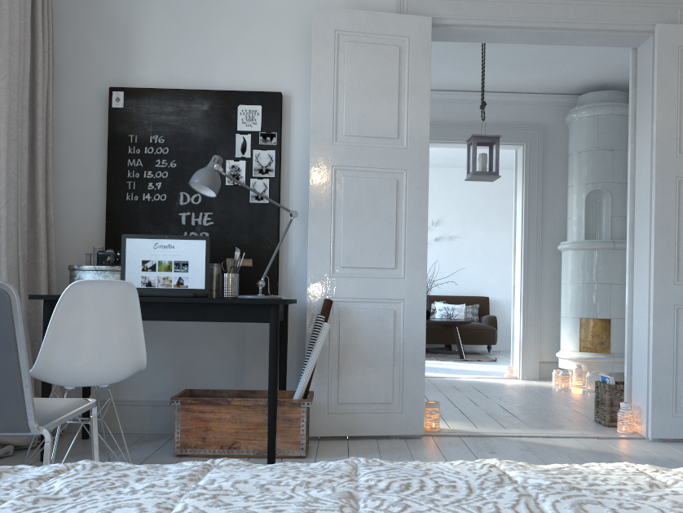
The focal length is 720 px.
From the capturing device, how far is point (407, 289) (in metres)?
3.98

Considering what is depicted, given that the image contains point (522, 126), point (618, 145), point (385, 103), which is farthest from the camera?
point (522, 126)

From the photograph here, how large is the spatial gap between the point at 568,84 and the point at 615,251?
1.64 meters

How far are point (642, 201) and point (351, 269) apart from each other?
5.81 feet

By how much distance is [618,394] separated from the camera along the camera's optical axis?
4424 millimetres

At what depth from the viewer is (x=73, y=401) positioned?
2085 mm

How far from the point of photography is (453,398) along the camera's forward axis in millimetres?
5596

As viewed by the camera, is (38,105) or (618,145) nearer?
(38,105)

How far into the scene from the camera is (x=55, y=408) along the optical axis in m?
1.99

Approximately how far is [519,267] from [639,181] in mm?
2934

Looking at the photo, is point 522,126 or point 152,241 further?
point 522,126

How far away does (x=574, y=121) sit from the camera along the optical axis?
6829 millimetres

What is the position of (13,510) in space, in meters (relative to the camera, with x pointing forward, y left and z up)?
(0.57, 0.26, -0.20)

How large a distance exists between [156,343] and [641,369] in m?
2.78

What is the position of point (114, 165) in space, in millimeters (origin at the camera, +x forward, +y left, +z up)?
(4056, 1247, 500)

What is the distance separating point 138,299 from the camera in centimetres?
289

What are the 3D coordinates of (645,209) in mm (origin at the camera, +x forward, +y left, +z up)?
(4155, -1765, 275)

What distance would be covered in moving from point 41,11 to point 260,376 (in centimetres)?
227

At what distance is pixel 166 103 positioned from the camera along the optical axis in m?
4.08

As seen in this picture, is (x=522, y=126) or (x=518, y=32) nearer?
(x=518, y=32)

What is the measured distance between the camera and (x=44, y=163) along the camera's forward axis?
12.9ft

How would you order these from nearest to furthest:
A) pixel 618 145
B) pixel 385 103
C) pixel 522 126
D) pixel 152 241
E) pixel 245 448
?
pixel 245 448 < pixel 152 241 < pixel 385 103 < pixel 618 145 < pixel 522 126

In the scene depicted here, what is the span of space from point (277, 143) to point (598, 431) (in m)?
2.51
